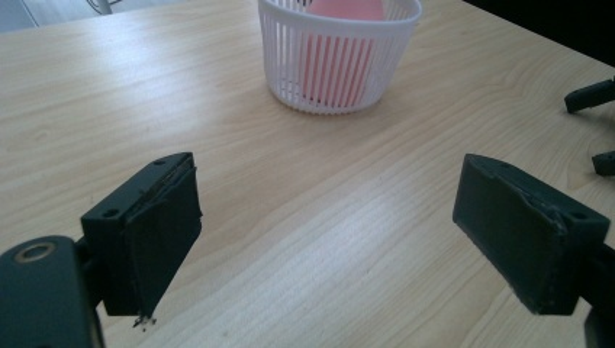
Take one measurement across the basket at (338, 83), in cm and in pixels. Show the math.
Real size ≈ 12.3 cm
Edge pixels: (264, 57), (401, 57)
Size in the image = 401 − 264 = 137 px
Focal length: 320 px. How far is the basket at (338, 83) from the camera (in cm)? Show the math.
Depth = focal length × real size / size in the image = 320 × 12.3 / 137 = 28.7 cm
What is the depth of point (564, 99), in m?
0.343
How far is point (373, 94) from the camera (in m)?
0.304
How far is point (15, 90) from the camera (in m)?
0.295
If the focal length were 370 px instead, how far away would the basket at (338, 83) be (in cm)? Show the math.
Depth = focal length × real size / size in the image = 370 × 12.3 / 137 = 33.2 cm
